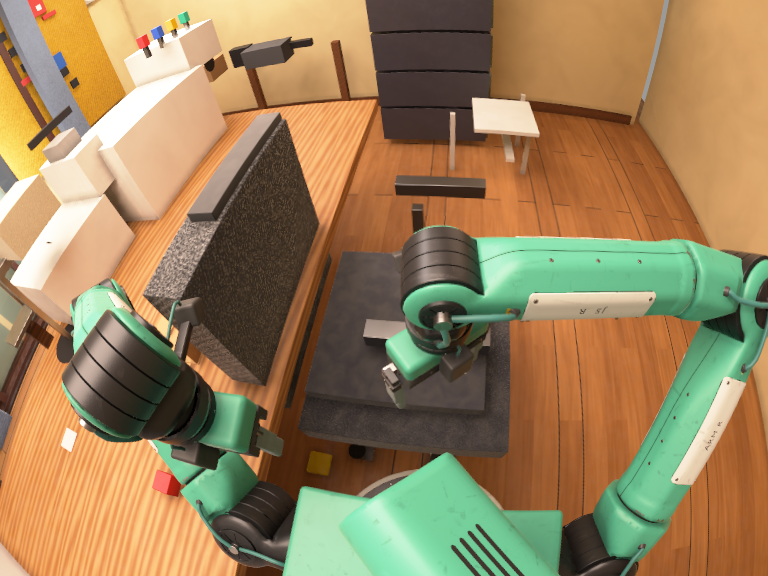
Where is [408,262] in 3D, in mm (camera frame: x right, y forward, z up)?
(21, 309, 21)

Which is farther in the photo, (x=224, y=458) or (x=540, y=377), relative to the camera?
(x=540, y=377)

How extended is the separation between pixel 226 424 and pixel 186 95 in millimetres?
1455

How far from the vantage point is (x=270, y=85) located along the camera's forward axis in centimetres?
289.9

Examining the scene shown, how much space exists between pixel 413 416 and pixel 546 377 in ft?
2.841

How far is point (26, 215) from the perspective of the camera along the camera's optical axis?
0.620 m

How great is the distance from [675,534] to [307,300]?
1.702 meters

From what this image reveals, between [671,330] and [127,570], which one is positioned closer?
[127,570]

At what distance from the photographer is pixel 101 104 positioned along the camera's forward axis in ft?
7.343

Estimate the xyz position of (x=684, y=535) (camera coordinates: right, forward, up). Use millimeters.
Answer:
(1248, 919, -1028)

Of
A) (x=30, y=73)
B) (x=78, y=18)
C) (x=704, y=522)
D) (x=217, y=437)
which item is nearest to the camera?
(x=217, y=437)

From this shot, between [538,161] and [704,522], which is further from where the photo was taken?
[538,161]

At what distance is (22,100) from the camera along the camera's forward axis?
4.819ft

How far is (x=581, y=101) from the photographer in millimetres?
2543

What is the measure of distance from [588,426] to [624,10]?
9.378 ft

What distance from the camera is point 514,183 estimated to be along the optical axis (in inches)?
85.89

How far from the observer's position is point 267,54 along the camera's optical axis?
1.961m

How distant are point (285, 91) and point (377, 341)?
294.8 cm

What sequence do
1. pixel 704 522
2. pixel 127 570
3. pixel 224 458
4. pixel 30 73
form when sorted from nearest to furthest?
pixel 224 458, pixel 127 570, pixel 704 522, pixel 30 73

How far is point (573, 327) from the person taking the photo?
156.9 centimetres

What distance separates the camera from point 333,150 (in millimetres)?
1276

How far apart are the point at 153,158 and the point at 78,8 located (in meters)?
2.504

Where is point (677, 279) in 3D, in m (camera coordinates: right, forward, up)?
(0.270, 0.265, 0.008)
